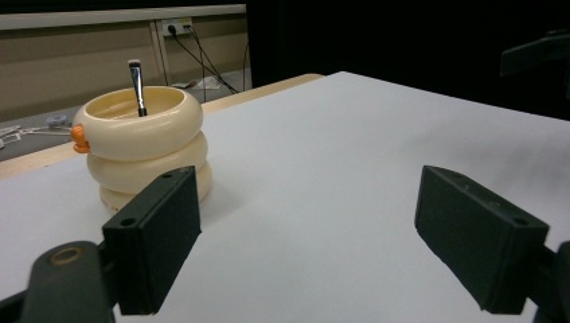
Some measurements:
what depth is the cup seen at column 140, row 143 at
22 centimetres or so.

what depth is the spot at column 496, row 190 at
31 centimetres or so.

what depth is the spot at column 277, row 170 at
34 centimetres or so.

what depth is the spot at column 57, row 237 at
25 centimetres or so.

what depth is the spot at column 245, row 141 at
40 centimetres or so.

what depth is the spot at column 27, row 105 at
128 centimetres or so.

